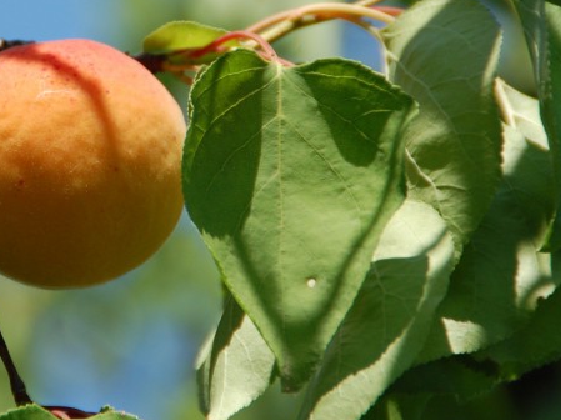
I want to know how far the apricot near [64, 163] is from the large green leaf near [294, 190]. Report lengths in centimetres. Leave out the unit.
4.9

How far is the spot at pixel [131, 245] from where the picture was taken? Report lengths in centimetres. Leave out the unit.
34.4

i need the depth for the spot at pixel [83, 171]
Report lengths in centimetres. Leave out the unit.
33.5

